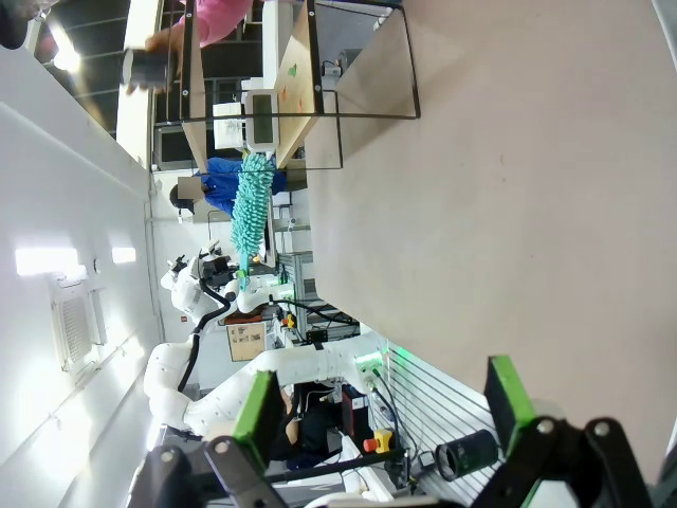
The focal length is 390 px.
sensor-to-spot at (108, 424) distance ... 3.1 metres
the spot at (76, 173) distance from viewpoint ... 3.0 metres
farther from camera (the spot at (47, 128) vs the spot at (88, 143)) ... the spot at (88, 143)
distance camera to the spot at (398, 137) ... 0.6 metres
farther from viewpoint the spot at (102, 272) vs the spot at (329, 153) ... the spot at (102, 272)
